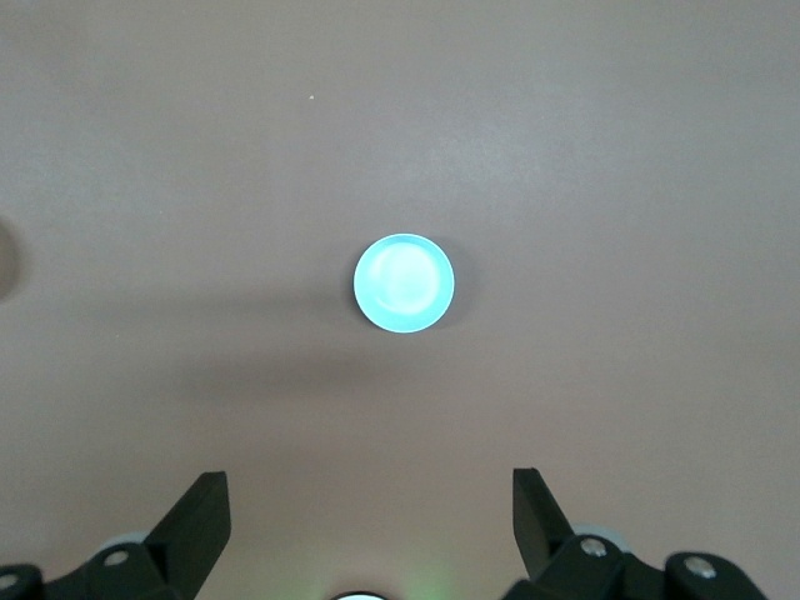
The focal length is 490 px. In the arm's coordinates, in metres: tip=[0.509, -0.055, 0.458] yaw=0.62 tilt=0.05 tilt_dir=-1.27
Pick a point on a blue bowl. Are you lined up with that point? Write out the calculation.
Blue bowl: at (403, 283)
Going straight down, the gripper lands at: (396, 292)
Error right in the picture ≈ 0.008 m
Error up in the picture ≈ 0.011 m
Picture right, in the arm's axes = (cos(yaw), sin(yaw)) = (cos(0.62), sin(0.62)) = (0.814, 0.581)
Picture up, in the arm's axes = (-sin(yaw), cos(yaw)) = (-0.581, 0.814)
Move = error right * picture right + error up * picture up = 0.008 * (0.814, 0.581) + 0.011 * (-0.581, 0.814) = (0.000, 0.014) m
Target = tip + move = (0.509, -0.055) + (0.000, 0.014) = (0.509, -0.041) m
Length of the move = sqrt(0.000^2 + 0.014^2) = 0.014 m
Lined up (within 0.02 m)? 0.014 < 0.02, so yes
